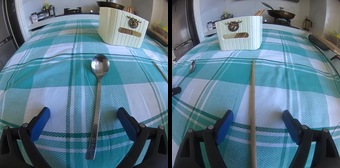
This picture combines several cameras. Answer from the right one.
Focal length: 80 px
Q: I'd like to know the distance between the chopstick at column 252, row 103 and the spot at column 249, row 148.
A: About 0.073 metres apart.
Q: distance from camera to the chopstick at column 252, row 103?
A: 0.128 metres.
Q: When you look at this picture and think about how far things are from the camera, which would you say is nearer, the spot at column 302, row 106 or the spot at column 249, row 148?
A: That's the spot at column 249, row 148.
